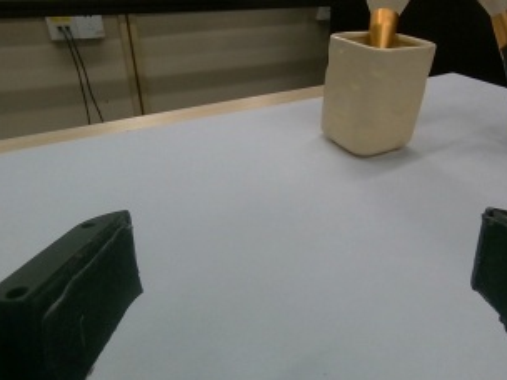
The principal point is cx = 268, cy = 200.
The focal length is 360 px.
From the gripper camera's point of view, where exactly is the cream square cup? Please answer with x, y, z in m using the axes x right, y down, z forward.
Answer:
(0.096, -0.111, 0.325)
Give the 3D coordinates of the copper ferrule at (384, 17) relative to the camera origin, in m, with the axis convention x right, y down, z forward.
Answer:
(0.116, -0.185, 0.363)
